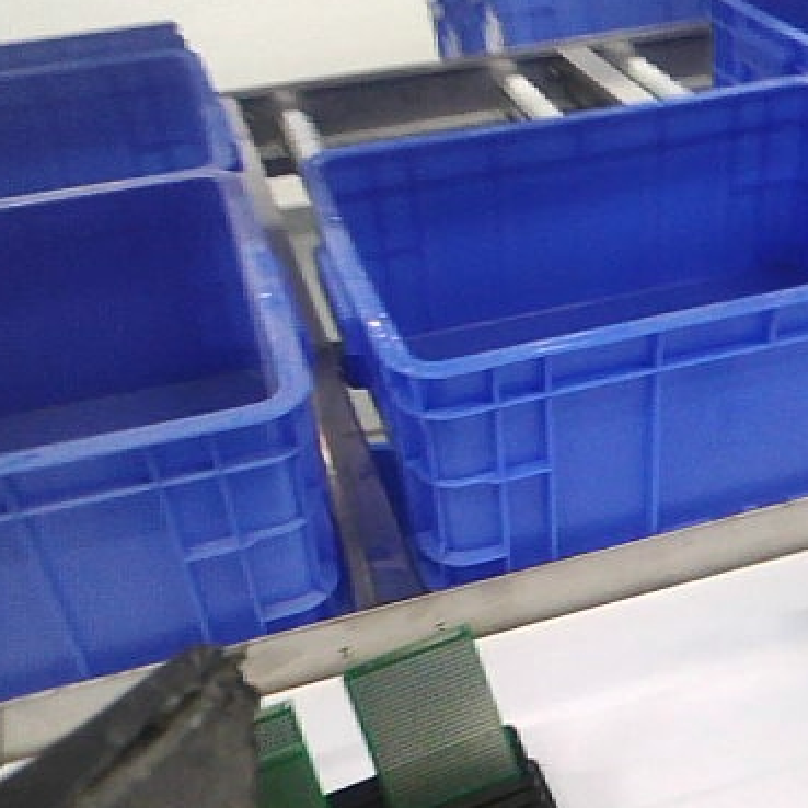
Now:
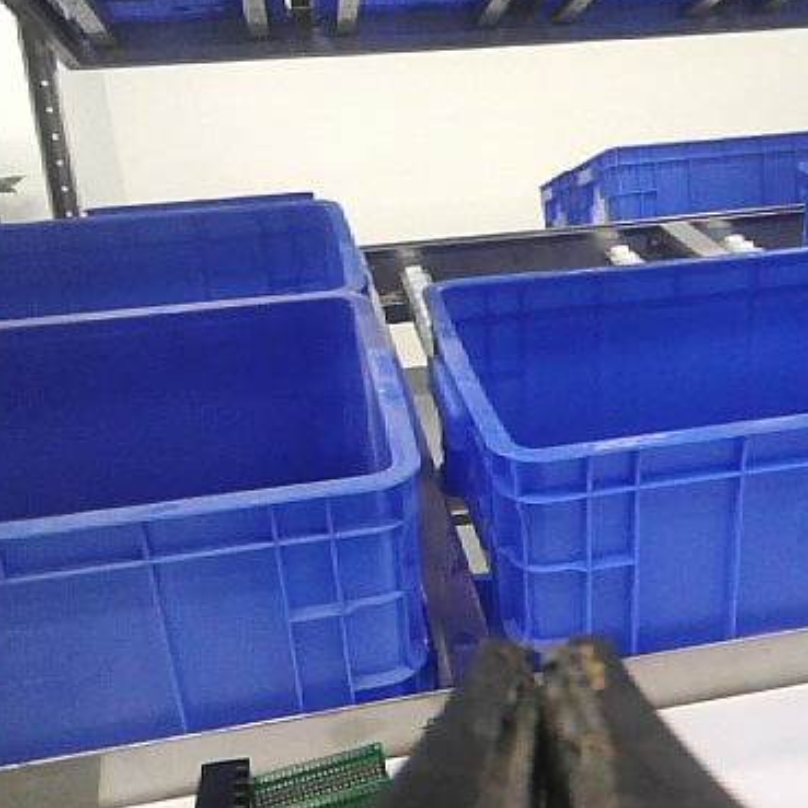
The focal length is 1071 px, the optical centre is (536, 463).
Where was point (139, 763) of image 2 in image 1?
[40, 713]
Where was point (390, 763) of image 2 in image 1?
[309, 690]
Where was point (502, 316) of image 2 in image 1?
[391, 189]
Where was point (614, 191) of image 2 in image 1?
[507, 8]
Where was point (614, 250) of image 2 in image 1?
[511, 83]
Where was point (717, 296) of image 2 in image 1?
[623, 153]
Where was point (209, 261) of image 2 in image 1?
[60, 127]
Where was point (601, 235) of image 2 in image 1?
[496, 67]
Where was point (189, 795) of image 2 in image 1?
hidden
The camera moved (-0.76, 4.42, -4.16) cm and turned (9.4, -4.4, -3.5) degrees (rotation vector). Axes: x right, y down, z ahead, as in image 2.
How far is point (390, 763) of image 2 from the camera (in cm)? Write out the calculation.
In image 1: (309, 690)
Lens distortion: small
With the camera's turn undone = (309, 690) rotated by (-9.4, 4.4, 3.5) degrees = (366, 865)
Shift in y = 865 − 763 = 102 px
Pixels from centre = 865 − 463 = 402 px
Depth = (focal length × move down − pixels from centre × move ahead) / shift = (1071 × 4.42 − 402 × (-4.16)) / 102 = (4733.82 − (-1672.32)) / 102 = 6406.14 / 102 = 62.8 cm
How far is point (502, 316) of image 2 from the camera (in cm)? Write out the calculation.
In image 1: (391, 189)
Lens distortion: small
With the camera's turn undone = (391, 189) rotated by (-9.4, 4.4, 3.5) degrees = (488, 366)
Shift in y = 366 − 316 = 50 px
Pixels from centre = 366 − 463 = -97 px
Depth = (focal length × move down − pixels from centre × move ahead) / shift = (1071 × 4.42 − (-97) × (-4.16)) / 50 = (4733.82 − 403.52) / 50 = 4330.3 / 50 = 86.6 cm
